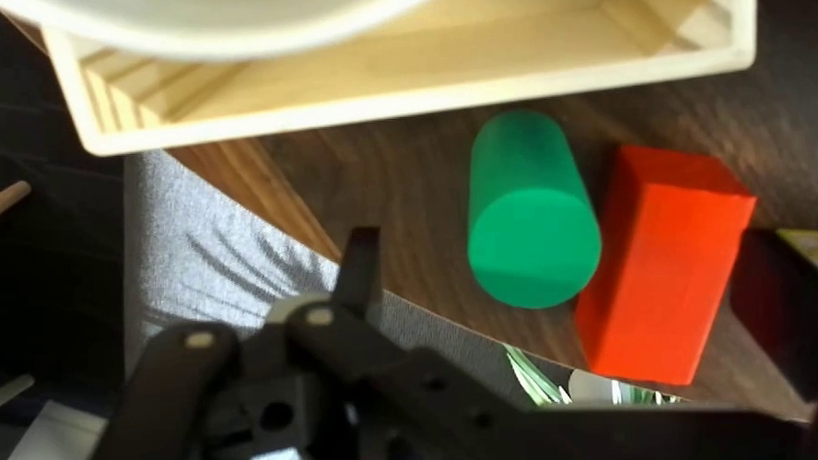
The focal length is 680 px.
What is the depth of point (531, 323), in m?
0.220
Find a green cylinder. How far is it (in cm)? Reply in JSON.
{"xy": [533, 245], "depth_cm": 14.2}
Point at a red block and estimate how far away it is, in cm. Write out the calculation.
Position in the image: (670, 263)
Endpoints: (638, 381), (688, 153)
Span in the image = sqrt((688 - 638)^2 + (381 - 153)^2) = 233 px
Physical span ≈ 6.5 cm
Distance = focal length * physical span / span in the image = 680 * 6.5 / 233 = 19.0 cm
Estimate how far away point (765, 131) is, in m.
0.192
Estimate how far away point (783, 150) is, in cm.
19.4
